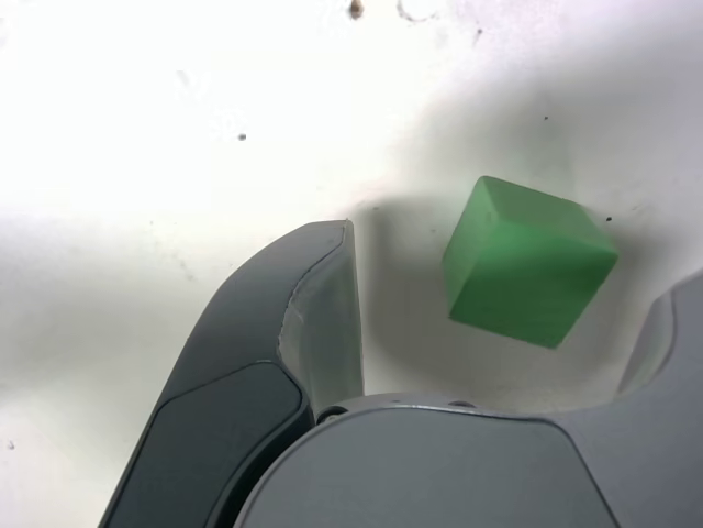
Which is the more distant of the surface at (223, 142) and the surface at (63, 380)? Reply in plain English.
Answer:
Of the surface at (223, 142) and the surface at (63, 380), the one sitting further away is the surface at (63, 380).
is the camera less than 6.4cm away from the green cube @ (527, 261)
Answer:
No
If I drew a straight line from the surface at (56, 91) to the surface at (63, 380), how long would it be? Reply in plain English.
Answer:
The segment joining the surface at (56, 91) and the surface at (63, 380) has a length of 17.0cm.
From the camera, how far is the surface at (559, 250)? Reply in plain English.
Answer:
The distance between the lens and the surface at (559, 250) is 12.7cm.
